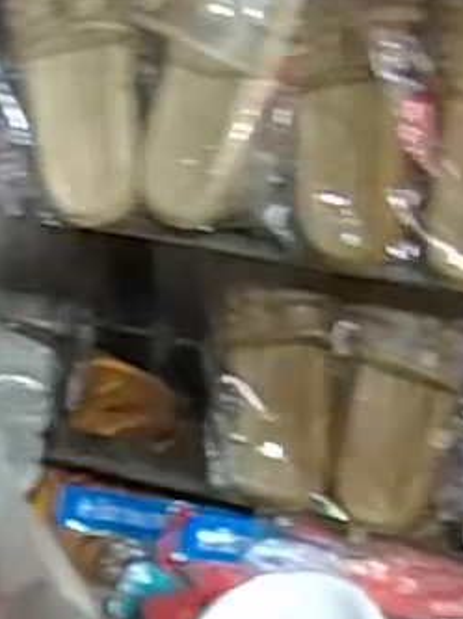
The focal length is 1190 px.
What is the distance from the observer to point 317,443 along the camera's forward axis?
36.55 inches

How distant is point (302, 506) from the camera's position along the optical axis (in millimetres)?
919

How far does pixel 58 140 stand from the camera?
2.660 ft

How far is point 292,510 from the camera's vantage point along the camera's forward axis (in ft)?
3.024

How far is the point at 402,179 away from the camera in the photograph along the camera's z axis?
0.775m

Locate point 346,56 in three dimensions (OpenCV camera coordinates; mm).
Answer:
(72, -158, 750)

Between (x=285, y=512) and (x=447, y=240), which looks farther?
(x=285, y=512)

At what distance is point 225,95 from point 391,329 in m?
0.229

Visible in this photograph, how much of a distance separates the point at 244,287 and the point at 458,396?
6.84 inches

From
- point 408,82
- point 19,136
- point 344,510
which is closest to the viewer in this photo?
point 408,82

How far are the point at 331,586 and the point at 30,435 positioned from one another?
599mm

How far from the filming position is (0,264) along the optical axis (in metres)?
1.310

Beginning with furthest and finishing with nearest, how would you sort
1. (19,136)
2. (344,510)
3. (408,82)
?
(344,510) > (19,136) > (408,82)

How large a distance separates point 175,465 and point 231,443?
0.200 ft

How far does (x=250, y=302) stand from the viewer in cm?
88.5

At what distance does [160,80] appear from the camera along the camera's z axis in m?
0.812

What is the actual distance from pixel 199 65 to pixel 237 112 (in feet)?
0.143

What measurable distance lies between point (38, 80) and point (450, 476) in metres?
0.409

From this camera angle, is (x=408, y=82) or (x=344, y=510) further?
(x=344, y=510)

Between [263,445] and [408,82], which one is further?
[263,445]

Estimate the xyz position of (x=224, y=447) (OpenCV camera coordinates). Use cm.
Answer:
(-0.6, 10.8, 93.9)

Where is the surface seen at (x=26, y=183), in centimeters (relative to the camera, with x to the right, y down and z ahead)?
(-14.1, -8.8, 81.5)

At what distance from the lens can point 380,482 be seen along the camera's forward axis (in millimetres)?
907
